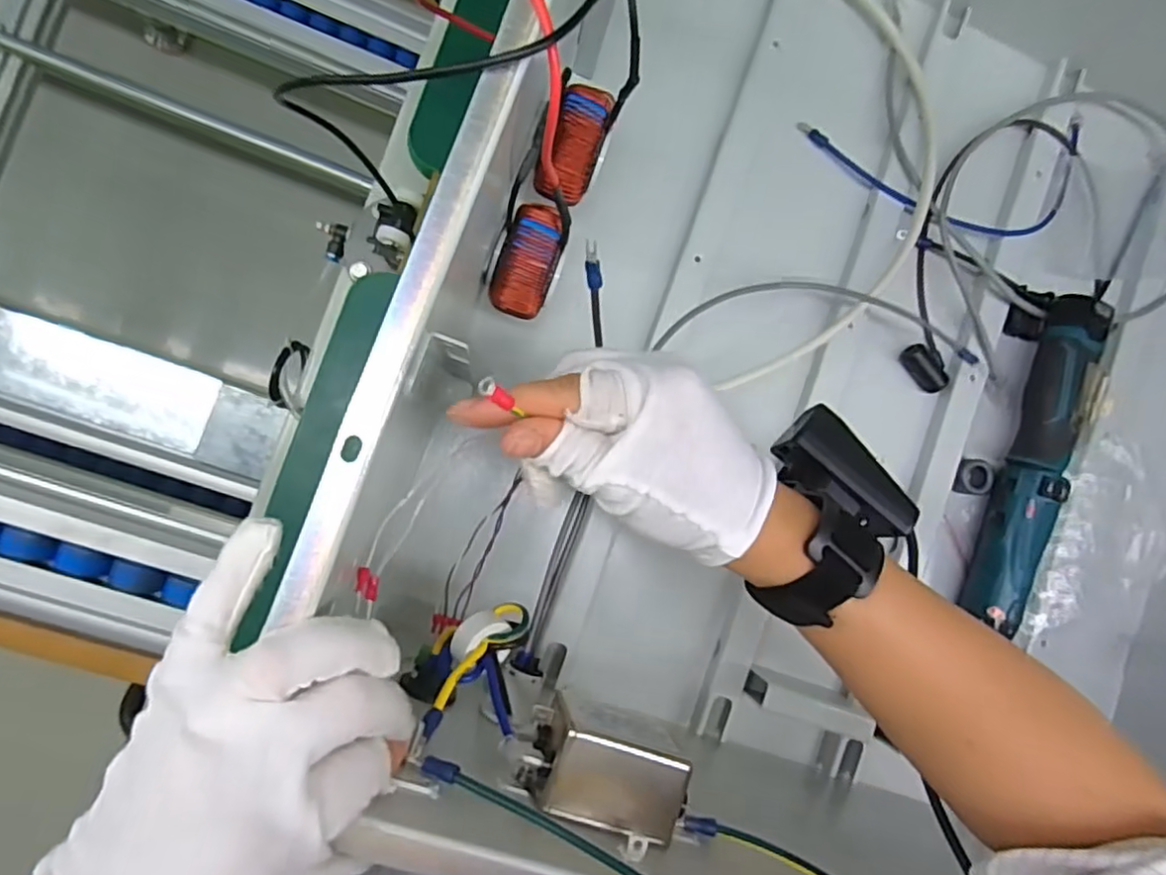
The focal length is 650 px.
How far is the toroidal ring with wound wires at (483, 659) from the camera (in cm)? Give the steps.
Edge pixels: (522, 606), (503, 737)
True span ≈ 6.7 cm
Span in the image = √((522 − 503)² + (737 − 606)²) = 132 px
Distance from the camera = focal length × true span ÷ span in the image = 650 × 6.7 ÷ 132 = 33.0 cm
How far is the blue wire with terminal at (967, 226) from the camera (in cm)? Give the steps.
Edge pixels: (810, 142), (1071, 138)
True span ≈ 21.1 cm
Span in the image = √((1071 − 810)² + (142 − 138)²) = 261 px
Distance from the camera = focal length × true span ÷ span in the image = 650 × 21.1 ÷ 261 = 52.5 cm
